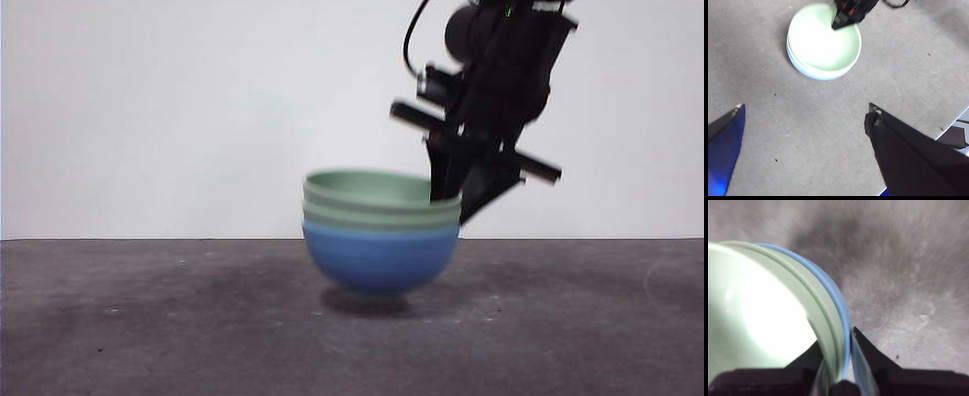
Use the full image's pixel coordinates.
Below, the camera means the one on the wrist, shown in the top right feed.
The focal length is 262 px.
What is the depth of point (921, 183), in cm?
8.3
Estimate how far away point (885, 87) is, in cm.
54.7
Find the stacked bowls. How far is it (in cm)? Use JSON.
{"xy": [825, 40], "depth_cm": 50.8}
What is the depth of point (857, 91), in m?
0.538
